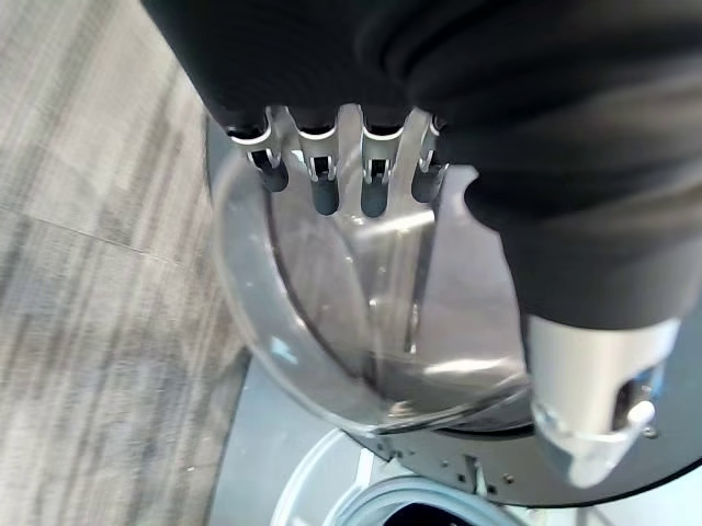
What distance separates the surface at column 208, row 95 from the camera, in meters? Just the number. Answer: 0.082
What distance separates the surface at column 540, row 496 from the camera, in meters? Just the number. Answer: 0.255
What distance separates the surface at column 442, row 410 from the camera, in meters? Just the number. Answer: 0.257
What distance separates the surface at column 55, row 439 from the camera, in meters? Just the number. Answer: 0.406
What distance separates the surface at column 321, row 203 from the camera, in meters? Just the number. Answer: 0.160
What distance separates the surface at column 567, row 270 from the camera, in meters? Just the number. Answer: 0.064
